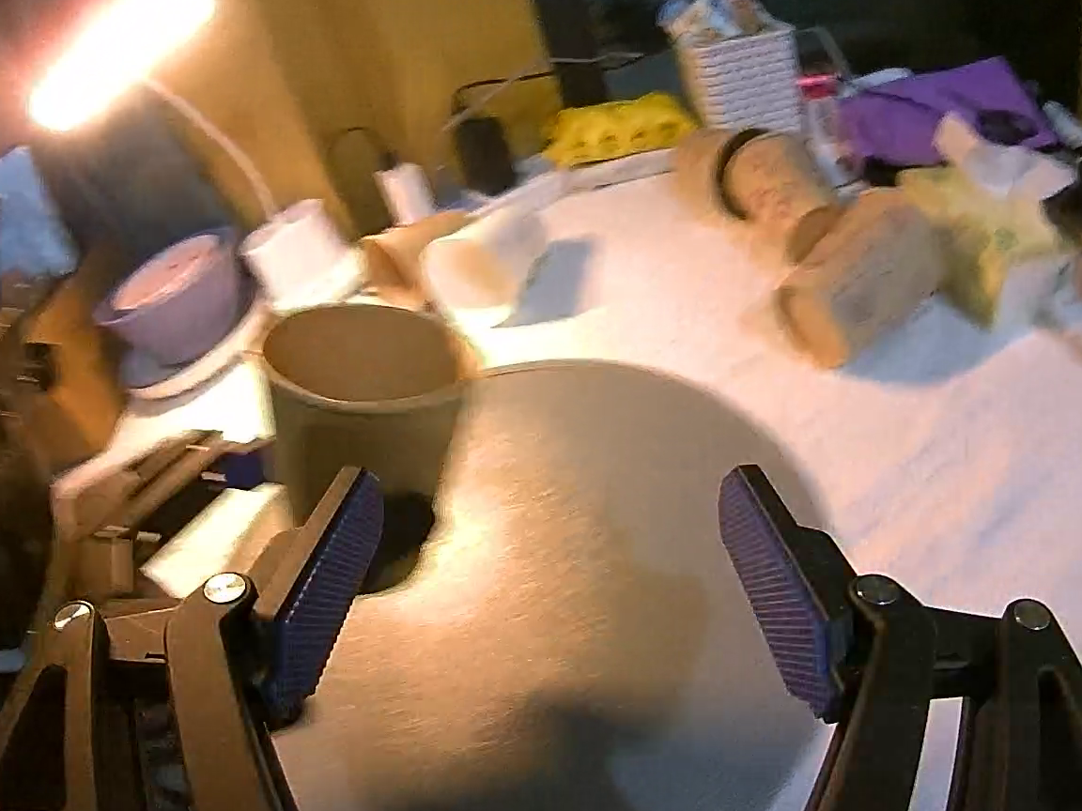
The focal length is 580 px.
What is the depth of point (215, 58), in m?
0.42
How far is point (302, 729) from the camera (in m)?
0.19
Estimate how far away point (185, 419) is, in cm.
41.0
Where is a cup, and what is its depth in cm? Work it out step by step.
Location: (476, 269)
Edge pixels: (433, 299), (547, 243)
Span in the image = √((547 − 433)² + (299 − 243)²) = 127 px
Physical span ≈ 9.5 cm
Distance from the camera = focal length × physical span / span in the image = 580 × 9.5 / 127 = 43.4 cm
